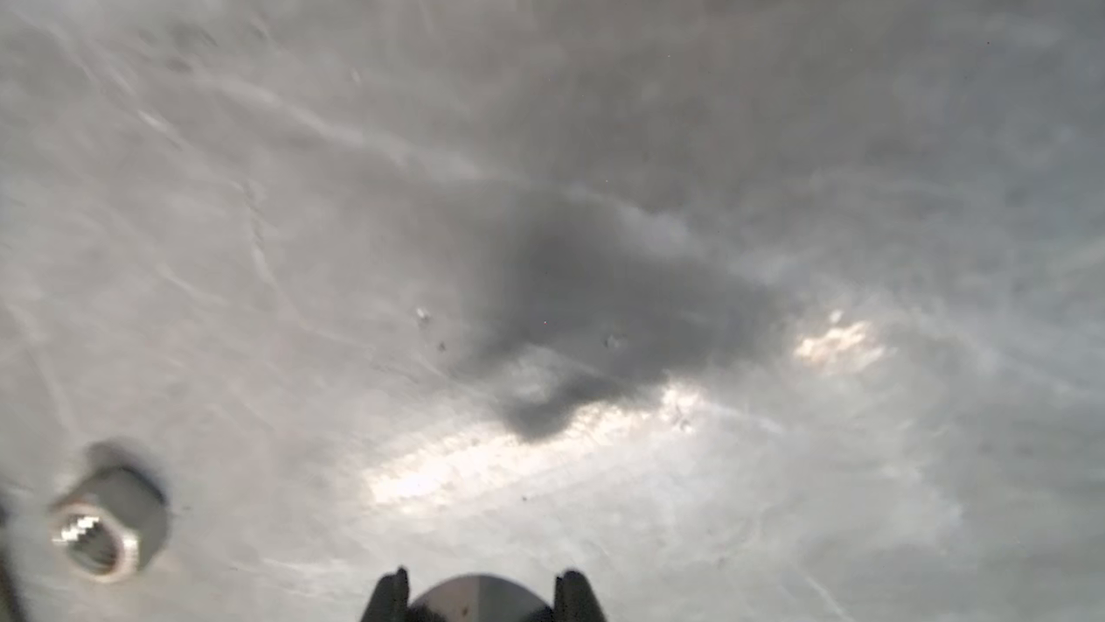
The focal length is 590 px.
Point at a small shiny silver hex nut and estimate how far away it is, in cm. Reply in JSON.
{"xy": [114, 512], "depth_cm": 14.3}
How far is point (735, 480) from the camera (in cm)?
12.1
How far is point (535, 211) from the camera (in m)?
0.112
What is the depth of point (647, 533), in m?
0.129
